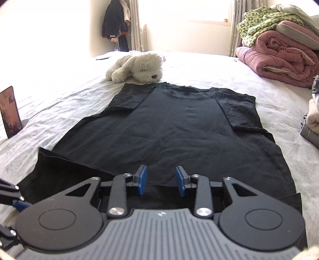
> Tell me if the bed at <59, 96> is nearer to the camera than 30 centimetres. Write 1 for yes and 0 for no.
0
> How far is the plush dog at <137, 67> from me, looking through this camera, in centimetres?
I'd estimate 50.7 centimetres.
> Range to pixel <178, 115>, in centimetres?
Pixel <178, 115> sits about 32.6 centimetres away.
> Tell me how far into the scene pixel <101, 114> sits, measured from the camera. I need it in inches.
That's 13.4 inches.
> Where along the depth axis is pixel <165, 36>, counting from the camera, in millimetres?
Around 2150 millimetres.
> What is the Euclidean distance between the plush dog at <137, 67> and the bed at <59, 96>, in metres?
Best guess: 0.350 metres.
